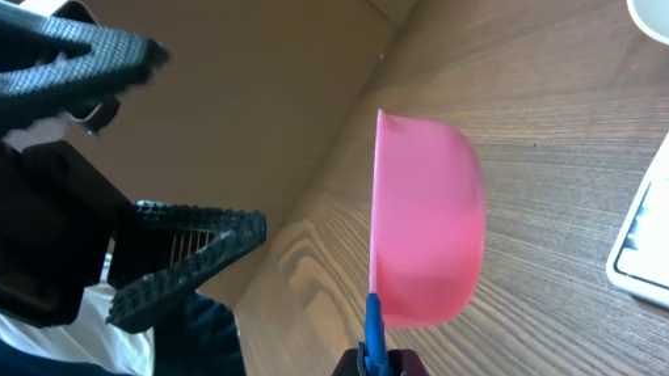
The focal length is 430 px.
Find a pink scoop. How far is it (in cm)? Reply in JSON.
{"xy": [429, 193], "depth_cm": 11.2}
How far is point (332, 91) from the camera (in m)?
0.845
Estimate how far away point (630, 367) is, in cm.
21.1
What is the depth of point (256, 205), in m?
0.831
